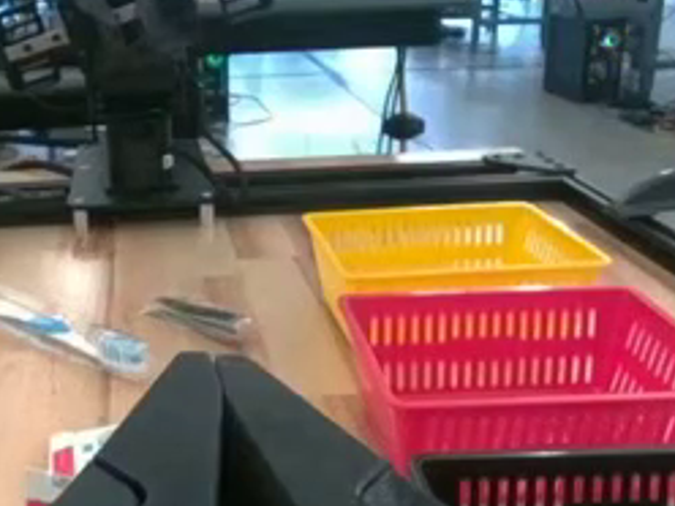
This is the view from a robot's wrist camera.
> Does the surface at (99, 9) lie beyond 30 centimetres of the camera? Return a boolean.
True
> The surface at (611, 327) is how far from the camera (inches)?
19.4 inches.
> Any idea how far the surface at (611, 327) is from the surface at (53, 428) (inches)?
11.4 inches.
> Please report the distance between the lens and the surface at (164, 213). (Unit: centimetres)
73.6 centimetres.
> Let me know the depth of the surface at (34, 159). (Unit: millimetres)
877 millimetres.
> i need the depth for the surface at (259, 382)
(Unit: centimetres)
9.8 centimetres.
